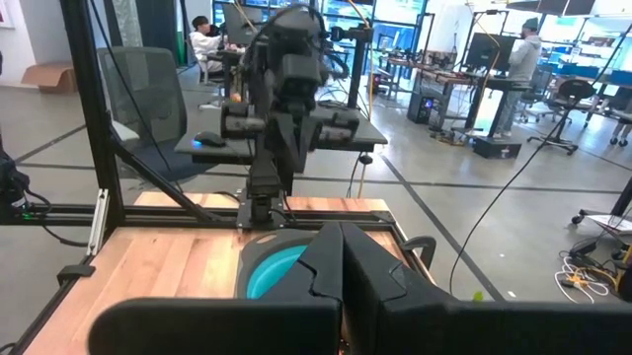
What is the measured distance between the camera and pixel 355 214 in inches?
37.03

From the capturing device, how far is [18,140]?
3.04 meters

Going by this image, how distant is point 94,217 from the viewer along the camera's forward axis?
0.72m

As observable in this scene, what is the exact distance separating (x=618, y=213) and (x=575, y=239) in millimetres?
515

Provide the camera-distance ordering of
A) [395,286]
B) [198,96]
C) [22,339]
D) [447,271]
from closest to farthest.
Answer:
[395,286] → [22,339] → [447,271] → [198,96]

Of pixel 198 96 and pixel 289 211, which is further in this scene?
pixel 198 96

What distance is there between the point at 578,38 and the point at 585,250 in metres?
4.20

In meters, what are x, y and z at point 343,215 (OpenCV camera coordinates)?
(0.088, 0.104, 0.932)

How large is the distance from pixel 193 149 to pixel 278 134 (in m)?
0.81

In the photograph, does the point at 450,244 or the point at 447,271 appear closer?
the point at 447,271

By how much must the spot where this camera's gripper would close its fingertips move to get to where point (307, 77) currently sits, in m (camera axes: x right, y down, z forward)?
(-0.017, -0.142, 0.277)

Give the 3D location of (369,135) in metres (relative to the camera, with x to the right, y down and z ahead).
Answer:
(0.217, -0.170, 1.225)

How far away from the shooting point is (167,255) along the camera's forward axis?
0.71 m

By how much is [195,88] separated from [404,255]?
15.112ft

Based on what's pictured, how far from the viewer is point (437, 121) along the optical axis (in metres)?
5.00

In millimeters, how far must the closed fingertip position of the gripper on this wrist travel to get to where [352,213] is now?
847

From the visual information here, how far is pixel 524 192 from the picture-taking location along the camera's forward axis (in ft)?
11.06

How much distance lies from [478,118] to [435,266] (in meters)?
3.65

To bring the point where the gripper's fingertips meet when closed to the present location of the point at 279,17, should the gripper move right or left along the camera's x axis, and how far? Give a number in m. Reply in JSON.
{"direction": "left", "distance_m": 0.053}

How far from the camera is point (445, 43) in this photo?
5.06 meters

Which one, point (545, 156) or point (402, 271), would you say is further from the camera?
point (545, 156)

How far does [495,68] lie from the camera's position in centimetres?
423.9

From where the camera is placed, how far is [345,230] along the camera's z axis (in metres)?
0.10

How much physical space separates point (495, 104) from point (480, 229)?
304.0 centimetres

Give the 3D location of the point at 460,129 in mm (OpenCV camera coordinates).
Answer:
(2205, -750, 4754)

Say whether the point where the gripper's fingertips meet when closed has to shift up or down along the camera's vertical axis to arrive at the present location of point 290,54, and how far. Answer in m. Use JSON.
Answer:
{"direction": "up", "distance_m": 0.172}

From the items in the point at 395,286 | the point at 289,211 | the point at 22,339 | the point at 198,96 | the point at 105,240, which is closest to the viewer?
the point at 395,286
